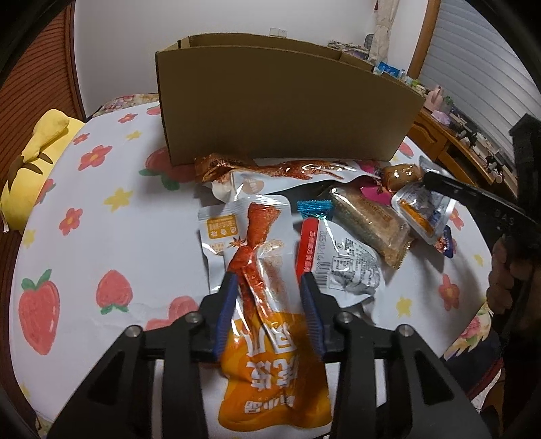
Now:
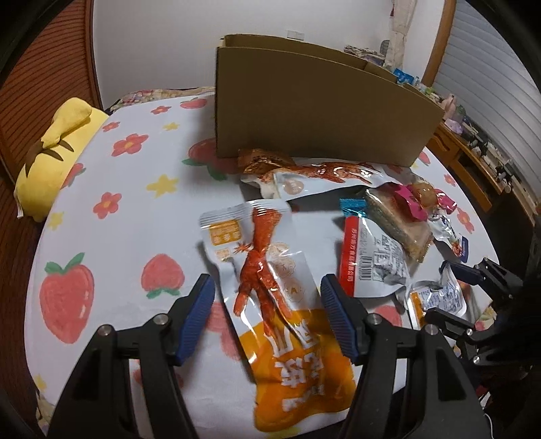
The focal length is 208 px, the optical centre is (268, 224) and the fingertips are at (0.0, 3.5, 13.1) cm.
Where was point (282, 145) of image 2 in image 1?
[244, 146]
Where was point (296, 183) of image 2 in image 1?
[256, 182]
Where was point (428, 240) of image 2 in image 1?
[406, 242]
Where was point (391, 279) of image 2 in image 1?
[356, 288]
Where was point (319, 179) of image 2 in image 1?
[283, 178]
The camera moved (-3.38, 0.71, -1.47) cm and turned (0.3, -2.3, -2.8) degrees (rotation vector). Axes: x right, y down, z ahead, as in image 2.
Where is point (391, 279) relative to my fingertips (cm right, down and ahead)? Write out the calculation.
Match in image 1: (356, 288)
Lens distortion: too large to triangulate
Estimated depth ≈ 14.2 cm
Right of the camera ≈ 9.8 cm
Down from the camera ≈ 4.5 cm
Offset = (right, down, depth) - fingertips = (9.8, 4.5, 14.2) - (0.0, 3.5, 13.1) = (9.8, 1.0, 1.1) cm
If I closed now, would that point be between the fingertips? no
